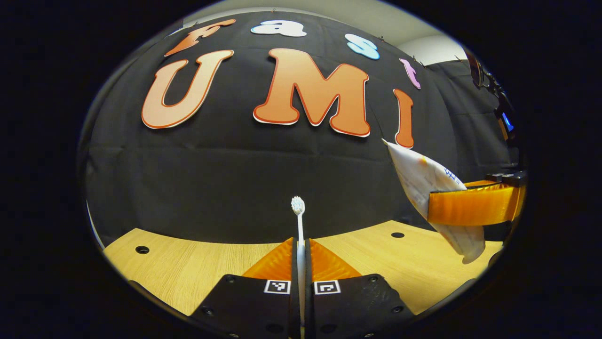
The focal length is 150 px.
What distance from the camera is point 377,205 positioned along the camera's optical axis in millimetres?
536

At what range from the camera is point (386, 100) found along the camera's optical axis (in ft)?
1.599

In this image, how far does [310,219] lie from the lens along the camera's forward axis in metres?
0.452

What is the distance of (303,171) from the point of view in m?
0.421

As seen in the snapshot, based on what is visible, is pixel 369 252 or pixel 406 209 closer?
pixel 369 252

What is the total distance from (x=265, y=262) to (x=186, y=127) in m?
0.418

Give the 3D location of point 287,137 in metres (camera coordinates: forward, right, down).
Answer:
(0.394, -0.037, -0.111)

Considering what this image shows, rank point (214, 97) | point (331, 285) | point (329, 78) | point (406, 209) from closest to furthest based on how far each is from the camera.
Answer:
point (331, 285) → point (214, 97) → point (329, 78) → point (406, 209)

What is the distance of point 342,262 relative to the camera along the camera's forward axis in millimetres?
90

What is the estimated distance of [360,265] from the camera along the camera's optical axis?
0.993ft

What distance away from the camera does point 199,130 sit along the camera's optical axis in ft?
1.042

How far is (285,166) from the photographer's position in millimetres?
403

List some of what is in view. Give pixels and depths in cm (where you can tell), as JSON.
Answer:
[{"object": "wall", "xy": [211, 179], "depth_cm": 34.7}, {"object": "toothbrush", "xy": [298, 221]}, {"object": "desktop", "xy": [188, 268]}]

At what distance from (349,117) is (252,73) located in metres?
0.345

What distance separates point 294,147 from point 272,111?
5.05 inches

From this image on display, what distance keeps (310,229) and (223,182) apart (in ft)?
1.013

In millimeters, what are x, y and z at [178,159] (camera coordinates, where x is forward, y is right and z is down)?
(309, -331, -45)

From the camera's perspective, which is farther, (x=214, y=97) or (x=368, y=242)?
(x=368, y=242)
